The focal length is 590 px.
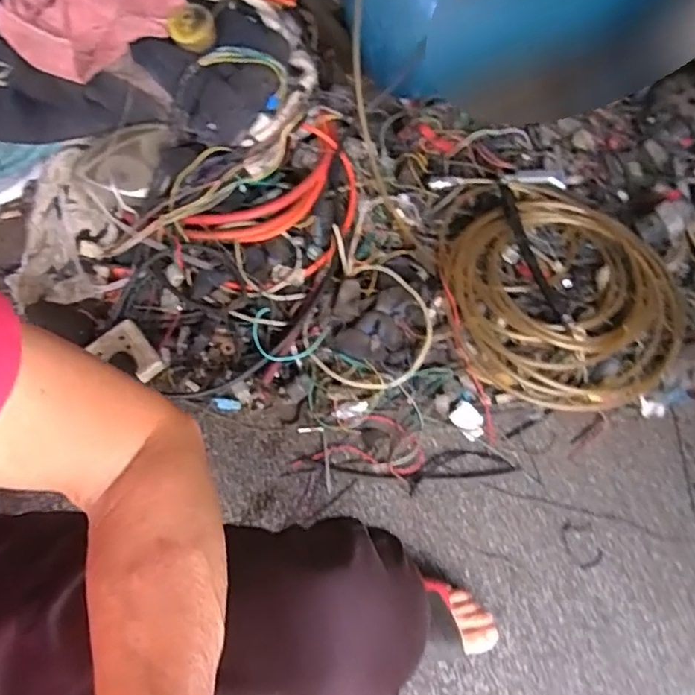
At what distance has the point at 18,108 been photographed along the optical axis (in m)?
0.821

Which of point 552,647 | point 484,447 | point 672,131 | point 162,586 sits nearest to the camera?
point 162,586

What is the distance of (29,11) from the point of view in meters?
0.803

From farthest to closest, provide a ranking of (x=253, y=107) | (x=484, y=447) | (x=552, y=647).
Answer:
(x=253, y=107)
(x=484, y=447)
(x=552, y=647)

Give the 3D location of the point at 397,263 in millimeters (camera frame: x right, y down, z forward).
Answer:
(75, -127, 880)

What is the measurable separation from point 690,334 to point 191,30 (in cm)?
88.3

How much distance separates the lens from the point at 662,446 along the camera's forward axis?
2.685 ft

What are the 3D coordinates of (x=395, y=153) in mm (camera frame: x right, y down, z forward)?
(83, -334, 1005)

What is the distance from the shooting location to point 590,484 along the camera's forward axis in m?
0.783

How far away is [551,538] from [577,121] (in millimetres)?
739

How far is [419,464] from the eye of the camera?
0.787 metres

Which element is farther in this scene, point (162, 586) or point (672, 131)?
point (672, 131)

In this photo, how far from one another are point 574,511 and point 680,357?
0.925 feet

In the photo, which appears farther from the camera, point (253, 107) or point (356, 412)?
point (253, 107)

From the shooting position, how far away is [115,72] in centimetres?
87.8

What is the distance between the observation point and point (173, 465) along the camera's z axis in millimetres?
297

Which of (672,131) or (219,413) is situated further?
(672,131)

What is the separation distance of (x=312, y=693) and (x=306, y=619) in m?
0.031

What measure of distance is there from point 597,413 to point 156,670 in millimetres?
739

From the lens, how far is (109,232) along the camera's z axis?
865 mm

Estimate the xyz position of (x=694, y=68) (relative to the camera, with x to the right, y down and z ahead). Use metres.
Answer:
(0.627, -0.503, 1.049)

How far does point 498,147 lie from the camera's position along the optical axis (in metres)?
0.998

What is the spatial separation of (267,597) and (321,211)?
714mm
